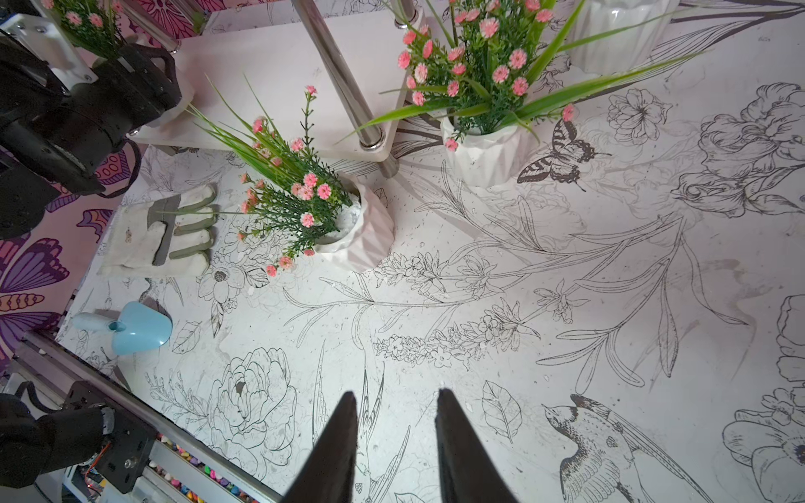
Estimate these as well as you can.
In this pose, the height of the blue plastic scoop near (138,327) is three centimetres.
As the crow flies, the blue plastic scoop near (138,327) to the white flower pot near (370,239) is thirty-nine centimetres.
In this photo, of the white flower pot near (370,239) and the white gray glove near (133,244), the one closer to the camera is the white flower pot.
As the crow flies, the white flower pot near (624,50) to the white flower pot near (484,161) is nineteen centimetres.
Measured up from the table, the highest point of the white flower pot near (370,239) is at eight centimetres.
